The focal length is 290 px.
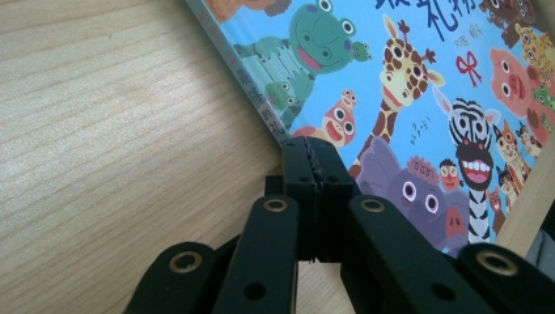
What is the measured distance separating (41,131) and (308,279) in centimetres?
11.2

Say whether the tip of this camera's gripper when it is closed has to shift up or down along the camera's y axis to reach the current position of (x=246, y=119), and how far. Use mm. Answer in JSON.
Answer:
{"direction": "up", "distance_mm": 24}

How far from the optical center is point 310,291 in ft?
0.401

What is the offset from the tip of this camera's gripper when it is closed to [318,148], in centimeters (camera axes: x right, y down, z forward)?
(0.5, -1.0, -1.4)

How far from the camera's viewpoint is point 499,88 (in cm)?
22.1

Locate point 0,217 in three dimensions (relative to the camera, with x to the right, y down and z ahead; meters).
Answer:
(-0.080, 0.018, 0.082)

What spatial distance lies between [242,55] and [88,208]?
75 millimetres

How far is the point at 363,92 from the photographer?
0.147 metres

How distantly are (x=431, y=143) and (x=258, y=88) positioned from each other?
0.122 meters

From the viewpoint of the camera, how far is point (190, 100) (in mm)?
113

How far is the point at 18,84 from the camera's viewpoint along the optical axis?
8.9cm

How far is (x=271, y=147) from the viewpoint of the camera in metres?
0.120

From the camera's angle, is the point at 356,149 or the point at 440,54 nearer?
the point at 356,149

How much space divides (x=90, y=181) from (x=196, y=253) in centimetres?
5.6

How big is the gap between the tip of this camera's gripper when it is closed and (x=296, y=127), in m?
0.019

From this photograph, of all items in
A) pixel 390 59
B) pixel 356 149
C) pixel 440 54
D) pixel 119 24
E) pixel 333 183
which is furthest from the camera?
pixel 440 54

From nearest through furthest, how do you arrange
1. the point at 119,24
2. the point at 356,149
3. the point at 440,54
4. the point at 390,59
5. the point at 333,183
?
the point at 333,183 < the point at 119,24 < the point at 356,149 < the point at 390,59 < the point at 440,54

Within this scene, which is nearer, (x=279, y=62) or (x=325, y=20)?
(x=279, y=62)

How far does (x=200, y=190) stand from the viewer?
0.109m

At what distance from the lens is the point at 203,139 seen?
0.369 feet

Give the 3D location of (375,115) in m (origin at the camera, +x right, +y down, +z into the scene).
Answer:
(0.051, -0.022, 0.148)

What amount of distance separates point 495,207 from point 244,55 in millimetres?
192

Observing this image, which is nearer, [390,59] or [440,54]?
[390,59]

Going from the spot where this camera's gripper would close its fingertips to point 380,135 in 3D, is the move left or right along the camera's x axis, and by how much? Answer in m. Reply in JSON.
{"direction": "right", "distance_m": 0.043}

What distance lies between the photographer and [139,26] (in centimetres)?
10.9

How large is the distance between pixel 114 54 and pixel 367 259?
0.108 m

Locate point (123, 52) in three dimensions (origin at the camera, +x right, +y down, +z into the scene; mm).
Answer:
(-57, -39, 105)
